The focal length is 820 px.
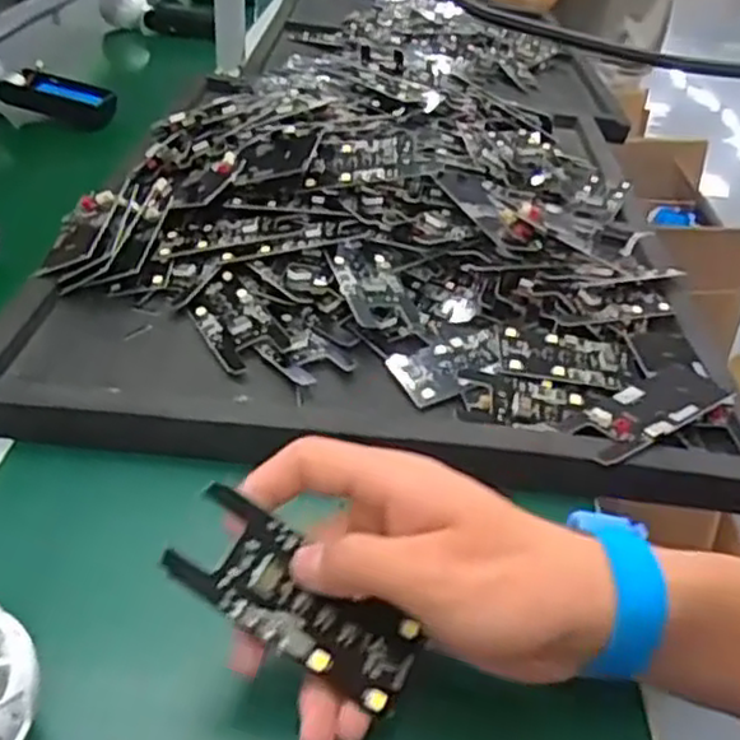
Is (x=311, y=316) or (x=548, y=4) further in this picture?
(x=548, y=4)

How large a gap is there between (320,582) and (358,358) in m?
0.195

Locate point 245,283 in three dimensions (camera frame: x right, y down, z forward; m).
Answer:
(-0.079, -0.055, 0.519)

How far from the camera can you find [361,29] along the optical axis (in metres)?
1.008

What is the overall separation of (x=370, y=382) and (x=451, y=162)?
214mm

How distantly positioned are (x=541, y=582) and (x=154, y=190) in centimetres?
41.8

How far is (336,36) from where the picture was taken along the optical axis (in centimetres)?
100.2

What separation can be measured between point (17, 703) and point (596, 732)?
205mm

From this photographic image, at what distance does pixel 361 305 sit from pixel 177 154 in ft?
0.770

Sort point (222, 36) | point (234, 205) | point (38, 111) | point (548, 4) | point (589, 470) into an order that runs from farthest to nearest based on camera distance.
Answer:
1. point (548, 4)
2. point (222, 36)
3. point (38, 111)
4. point (234, 205)
5. point (589, 470)

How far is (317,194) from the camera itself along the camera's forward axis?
0.554 m

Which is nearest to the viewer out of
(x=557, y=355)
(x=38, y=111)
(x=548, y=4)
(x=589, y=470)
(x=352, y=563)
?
(x=352, y=563)

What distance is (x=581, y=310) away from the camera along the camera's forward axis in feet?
1.686

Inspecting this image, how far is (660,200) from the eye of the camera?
4.062 feet

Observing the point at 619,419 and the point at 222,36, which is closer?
the point at 619,419

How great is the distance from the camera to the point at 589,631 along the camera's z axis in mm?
295

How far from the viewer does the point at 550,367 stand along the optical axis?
0.473 m

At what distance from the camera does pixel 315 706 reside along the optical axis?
309 mm

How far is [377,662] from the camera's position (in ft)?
1.045

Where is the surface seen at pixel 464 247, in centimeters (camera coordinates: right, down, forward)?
(6.4, -8.3, 54.6)

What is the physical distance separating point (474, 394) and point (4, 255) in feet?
1.938

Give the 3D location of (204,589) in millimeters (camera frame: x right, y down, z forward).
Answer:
(-59, 77, 306)

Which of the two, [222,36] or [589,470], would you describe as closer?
[589,470]
